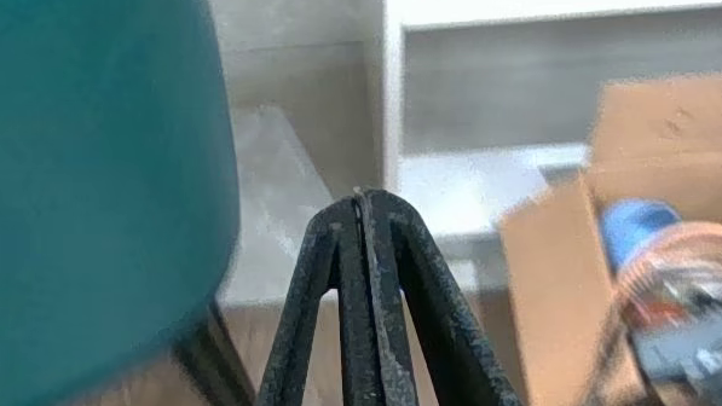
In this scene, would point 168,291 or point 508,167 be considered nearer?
point 168,291

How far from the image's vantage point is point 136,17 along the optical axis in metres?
0.270

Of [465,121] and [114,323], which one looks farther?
[465,121]

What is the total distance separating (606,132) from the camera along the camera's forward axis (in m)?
0.943

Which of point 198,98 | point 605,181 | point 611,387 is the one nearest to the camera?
point 198,98

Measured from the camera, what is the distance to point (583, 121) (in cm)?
120.3

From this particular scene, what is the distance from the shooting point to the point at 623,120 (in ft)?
3.073

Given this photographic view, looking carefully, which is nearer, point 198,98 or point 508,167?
point 198,98

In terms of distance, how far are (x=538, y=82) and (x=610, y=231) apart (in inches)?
13.67

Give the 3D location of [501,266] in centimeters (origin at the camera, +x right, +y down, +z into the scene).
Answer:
(20.4, 9.6, 117.3)

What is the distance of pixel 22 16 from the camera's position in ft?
0.772

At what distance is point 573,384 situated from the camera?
2.717 feet

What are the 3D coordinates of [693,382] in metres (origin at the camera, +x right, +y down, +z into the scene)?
(0.326, 0.178, 0.787)

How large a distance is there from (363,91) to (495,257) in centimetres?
43.6

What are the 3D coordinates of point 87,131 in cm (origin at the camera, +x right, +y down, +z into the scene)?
(-10.2, -2.6, 28.6)

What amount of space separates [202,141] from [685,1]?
63.4cm

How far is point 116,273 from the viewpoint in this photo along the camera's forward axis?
36.4cm

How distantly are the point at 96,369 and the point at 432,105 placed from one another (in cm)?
88.0

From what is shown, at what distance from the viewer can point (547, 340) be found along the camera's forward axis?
0.884m

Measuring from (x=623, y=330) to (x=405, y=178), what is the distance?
40.3 cm

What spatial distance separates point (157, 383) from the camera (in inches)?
41.23

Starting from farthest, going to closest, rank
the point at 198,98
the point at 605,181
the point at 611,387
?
1. the point at 605,181
2. the point at 611,387
3. the point at 198,98

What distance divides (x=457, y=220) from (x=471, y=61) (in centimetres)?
32.0
